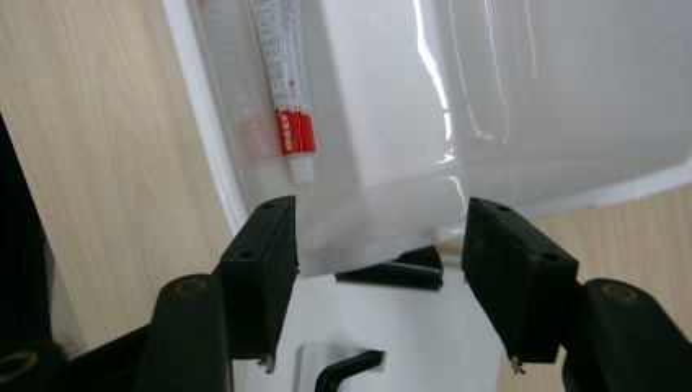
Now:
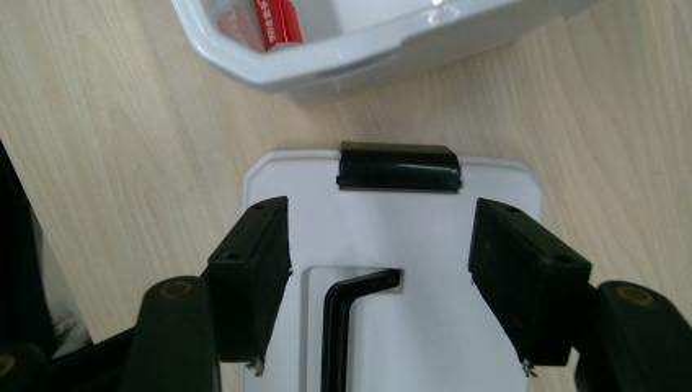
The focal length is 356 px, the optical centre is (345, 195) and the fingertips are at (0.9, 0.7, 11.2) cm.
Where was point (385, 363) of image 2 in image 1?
out of view
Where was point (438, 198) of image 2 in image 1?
[421, 293]
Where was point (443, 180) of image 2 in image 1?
[426, 279]
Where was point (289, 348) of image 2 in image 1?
out of view
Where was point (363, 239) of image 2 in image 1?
[353, 323]
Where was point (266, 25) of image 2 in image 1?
[285, 135]
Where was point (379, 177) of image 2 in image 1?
[371, 274]
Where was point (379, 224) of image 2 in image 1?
[369, 311]
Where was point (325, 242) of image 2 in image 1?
[320, 325]
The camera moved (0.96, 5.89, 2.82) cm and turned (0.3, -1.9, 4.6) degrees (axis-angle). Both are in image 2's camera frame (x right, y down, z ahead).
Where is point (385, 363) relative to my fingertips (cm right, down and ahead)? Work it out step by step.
Match in image 1: out of view, so can't triangulate
Depth by eye ≈ 20.9 cm
Right of the camera = (x − centre x) × depth ÷ focal length = (385 − 345) × 20.9 ÷ 356 = 2.3 cm
Down from the camera = (y − centre y) × depth ÷ focal length = (363 − 195) × 20.9 ÷ 356 = 9.9 cm
From the fingertips = (right, down, depth) − fingertips = (2.3, 9.9, 20.9) − (0.9, 0.7, 11.2) = (1.4, 9.2, 9.7) cm
Between the fingers? no
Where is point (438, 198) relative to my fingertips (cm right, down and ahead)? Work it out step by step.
Match in image 1: (421, 293)
Lens distortion: small
Without the rotation = (421, 293) rotated by (-0.3, 1.9, -4.6) degrees = (441, 289)
Disparity in y = 289 − 198 = 91 px
Pixels from centre = 289 − 195 = 94 px
Depth = (focal length × move down − pixels from centre × move ahead) ÷ disparity = (356 × 5.89 − 94 × 2.82) ÷ 91 = (2096.84 − 265.08) ÷ 91 = 1831.76 ÷ 91 = 20.1 cm
Right of the camera = (x − centre x) × depth ÷ focal length = (438 − 345) × 20.1 ÷ 356 = 5.3 cm
Down from the camera = (y − centre y) × depth ÷ focal length = (198 − 195) × 20.1 ÷ 356 = 0.2 cm
From the fingertips = (right, down, depth) − fingertips = (5.3, 0.2, 20.1) − (0.9, 0.7, 11.2) = (4.4, -0.5, 8.9) cm
Between the fingers? no
